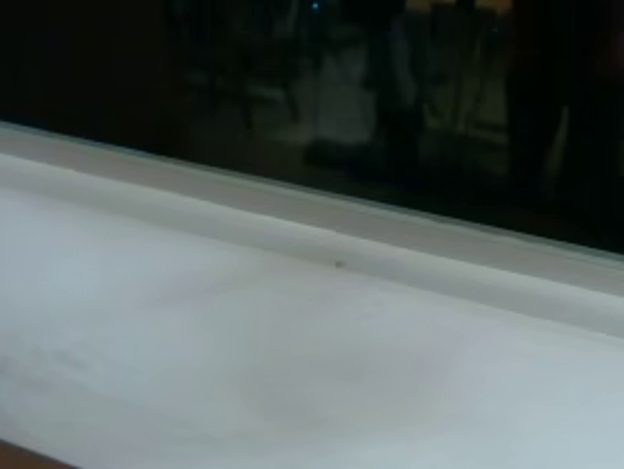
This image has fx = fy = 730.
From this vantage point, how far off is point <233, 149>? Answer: 621 millimetres
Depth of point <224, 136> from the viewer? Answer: 618 millimetres
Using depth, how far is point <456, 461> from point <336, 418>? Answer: 106 millimetres
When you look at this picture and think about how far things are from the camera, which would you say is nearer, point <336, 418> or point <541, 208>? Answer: Point <541, 208>
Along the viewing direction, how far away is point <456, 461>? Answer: 572 millimetres
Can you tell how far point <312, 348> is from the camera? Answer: 582 millimetres
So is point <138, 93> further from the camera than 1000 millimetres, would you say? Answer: No
